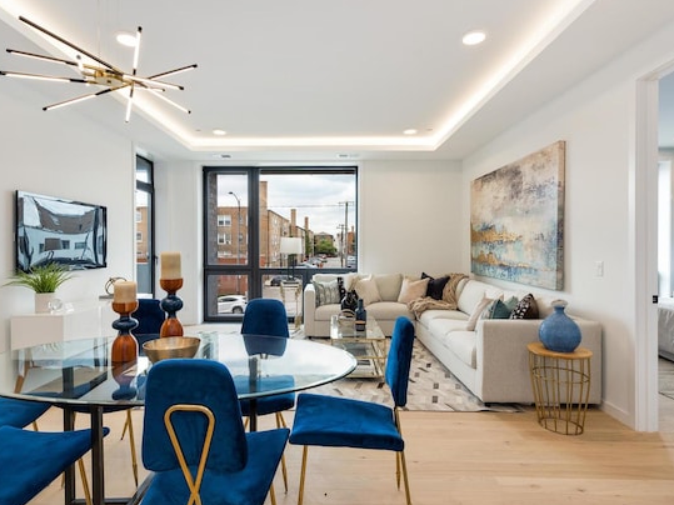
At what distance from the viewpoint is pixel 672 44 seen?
2.35m

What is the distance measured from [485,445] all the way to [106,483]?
222cm

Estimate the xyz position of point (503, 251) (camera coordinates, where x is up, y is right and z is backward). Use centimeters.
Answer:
(1, 186, -446)

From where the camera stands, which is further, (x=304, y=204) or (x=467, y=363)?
(x=304, y=204)

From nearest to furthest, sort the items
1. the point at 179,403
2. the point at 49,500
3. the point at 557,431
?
the point at 179,403
the point at 49,500
the point at 557,431

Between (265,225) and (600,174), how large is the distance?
4513mm

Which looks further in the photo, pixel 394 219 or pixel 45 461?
pixel 394 219

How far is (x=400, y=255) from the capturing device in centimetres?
604

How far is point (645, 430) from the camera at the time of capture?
267 centimetres

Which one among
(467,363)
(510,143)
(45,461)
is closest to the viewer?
(45,461)

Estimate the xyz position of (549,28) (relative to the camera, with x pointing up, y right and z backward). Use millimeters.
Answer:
(1490, 1406, -2648)

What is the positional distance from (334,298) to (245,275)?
1.72m

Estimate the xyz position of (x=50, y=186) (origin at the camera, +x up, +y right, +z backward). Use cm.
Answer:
(60, -260, -345)

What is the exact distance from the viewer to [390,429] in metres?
1.76

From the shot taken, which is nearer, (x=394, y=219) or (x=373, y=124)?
(x=373, y=124)

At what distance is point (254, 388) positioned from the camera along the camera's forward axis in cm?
156

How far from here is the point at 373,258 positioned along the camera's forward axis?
6034 millimetres

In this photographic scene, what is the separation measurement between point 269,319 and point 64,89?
8.80 ft

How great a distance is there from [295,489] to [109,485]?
99cm

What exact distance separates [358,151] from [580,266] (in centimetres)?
315

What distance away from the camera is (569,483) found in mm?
2125

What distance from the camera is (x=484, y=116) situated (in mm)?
4032

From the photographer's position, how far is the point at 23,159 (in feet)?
10.3
